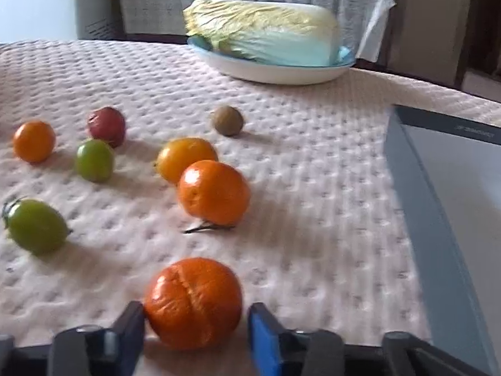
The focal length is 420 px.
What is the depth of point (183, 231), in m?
0.228
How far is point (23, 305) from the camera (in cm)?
18.0
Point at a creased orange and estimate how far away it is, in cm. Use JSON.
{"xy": [193, 304], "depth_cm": 13.3}
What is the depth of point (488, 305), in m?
0.172
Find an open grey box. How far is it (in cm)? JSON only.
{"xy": [445, 258], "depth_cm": 15.8}
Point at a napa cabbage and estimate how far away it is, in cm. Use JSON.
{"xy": [260, 29], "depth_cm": 43.5}
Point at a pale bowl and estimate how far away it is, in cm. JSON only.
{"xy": [273, 75], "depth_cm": 40.5}
